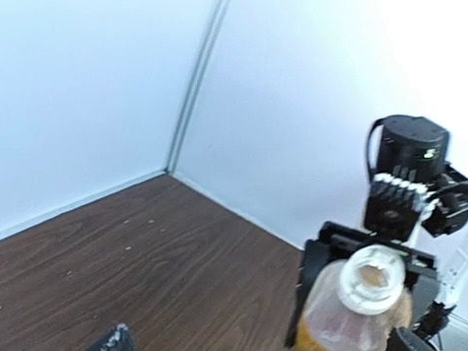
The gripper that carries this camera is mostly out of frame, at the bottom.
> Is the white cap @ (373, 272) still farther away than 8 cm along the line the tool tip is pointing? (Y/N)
N
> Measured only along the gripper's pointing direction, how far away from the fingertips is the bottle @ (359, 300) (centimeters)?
5.0 cm
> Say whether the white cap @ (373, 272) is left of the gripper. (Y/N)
N
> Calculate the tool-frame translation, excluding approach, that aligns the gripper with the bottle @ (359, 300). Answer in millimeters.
Right by 49 mm, down by 31 mm
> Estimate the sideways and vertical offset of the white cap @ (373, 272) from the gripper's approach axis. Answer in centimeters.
Right by 5.8 cm, down by 2.2 cm
